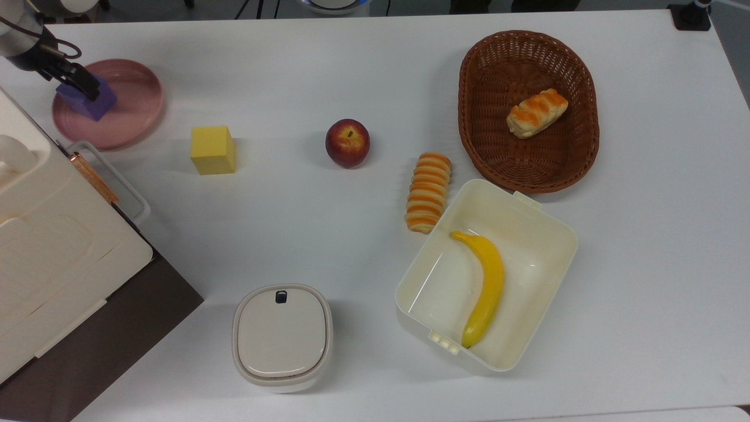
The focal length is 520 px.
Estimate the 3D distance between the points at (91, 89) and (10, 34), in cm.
16.1
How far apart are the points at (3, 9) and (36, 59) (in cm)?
10.3
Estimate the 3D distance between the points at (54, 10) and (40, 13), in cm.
11.6
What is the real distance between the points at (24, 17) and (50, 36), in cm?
7.6
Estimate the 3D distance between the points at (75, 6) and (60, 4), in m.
0.017
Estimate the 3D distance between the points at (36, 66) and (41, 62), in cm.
1.0
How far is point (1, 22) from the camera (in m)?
0.694
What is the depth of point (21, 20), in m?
0.717
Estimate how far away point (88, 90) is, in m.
0.858
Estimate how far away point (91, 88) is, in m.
0.866
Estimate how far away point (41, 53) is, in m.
0.782
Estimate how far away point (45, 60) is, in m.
0.797
